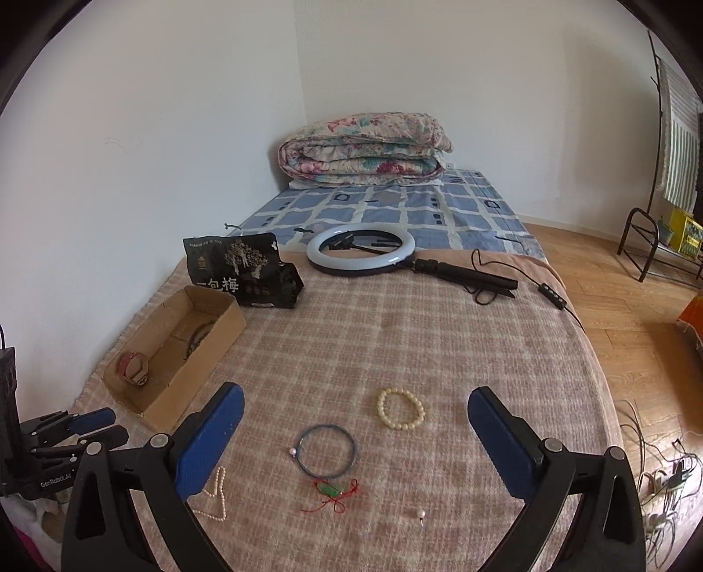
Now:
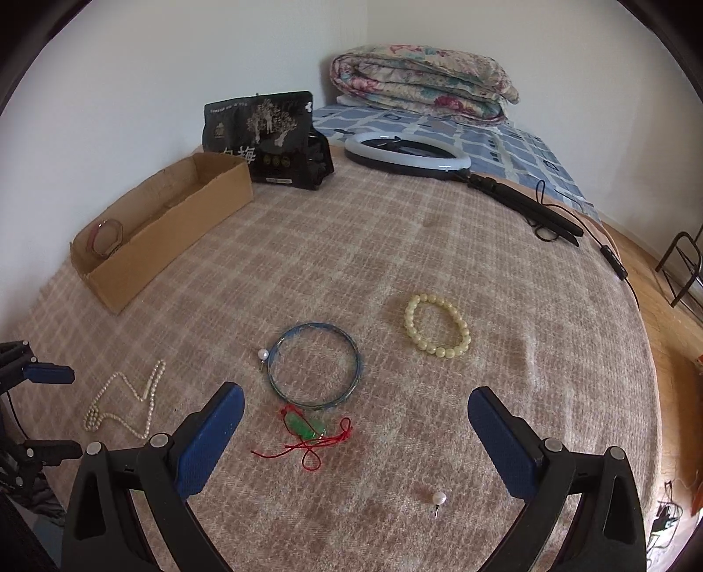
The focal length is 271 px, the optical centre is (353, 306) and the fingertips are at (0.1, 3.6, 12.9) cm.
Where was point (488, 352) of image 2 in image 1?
[439, 417]
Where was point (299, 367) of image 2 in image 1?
[317, 455]
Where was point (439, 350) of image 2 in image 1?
[403, 425]
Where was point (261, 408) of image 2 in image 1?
[300, 484]
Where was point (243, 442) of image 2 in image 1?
[295, 506]
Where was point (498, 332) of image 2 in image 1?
[445, 401]
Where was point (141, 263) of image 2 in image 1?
[179, 397]
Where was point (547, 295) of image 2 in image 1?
[485, 358]
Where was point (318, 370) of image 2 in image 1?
[330, 454]
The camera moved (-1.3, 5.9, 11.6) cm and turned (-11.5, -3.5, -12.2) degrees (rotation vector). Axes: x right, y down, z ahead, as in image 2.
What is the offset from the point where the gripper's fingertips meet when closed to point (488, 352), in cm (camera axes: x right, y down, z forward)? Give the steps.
In image 1: (439, 417)
Lens distortion: too large to triangulate
Depth by eye ≈ 20.3 cm
Right of the camera ≈ 11.2 cm
Down from the camera ≈ 3.8 cm
From the fingertips = (right, down, depth) − fingertips = (11.2, 3.8, 20.3) − (0.1, 3.6, 12.9) = (11.1, 0.2, 7.4) cm
Between the fingers? no
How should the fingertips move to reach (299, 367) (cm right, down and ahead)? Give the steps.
In image 1: (317, 455)
Lens distortion: too large to triangulate
Depth by eye ≈ 19.5 cm
Right of the camera ≈ -4.0 cm
Down from the camera ≈ 4.6 cm
From the fingertips = (right, down, depth) − fingertips = (-4.0, 4.6, 19.5) − (0.1, 3.6, 12.9) = (-4.1, 1.0, 6.6) cm
Between the fingers? no
